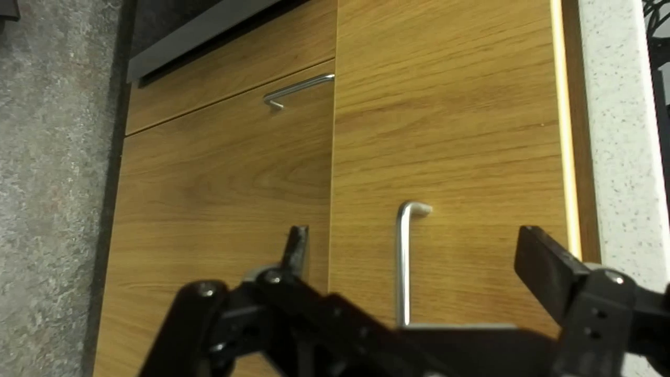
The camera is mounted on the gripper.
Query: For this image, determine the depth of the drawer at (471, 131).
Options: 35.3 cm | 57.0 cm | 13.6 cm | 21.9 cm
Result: 21.9 cm
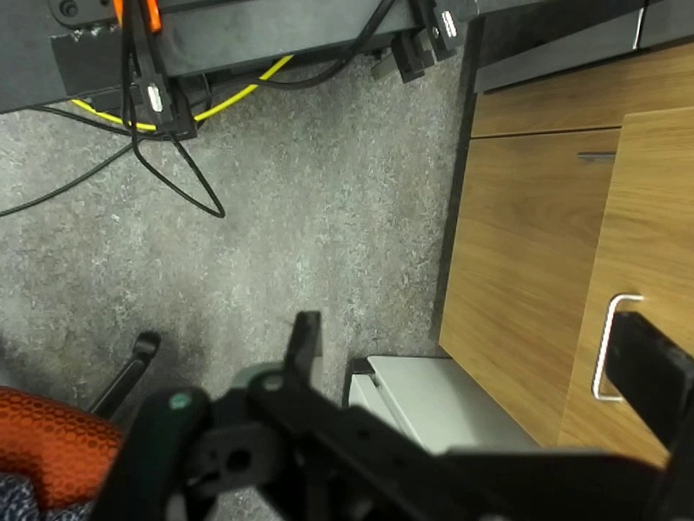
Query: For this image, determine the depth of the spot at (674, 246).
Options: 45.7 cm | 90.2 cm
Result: 45.7 cm
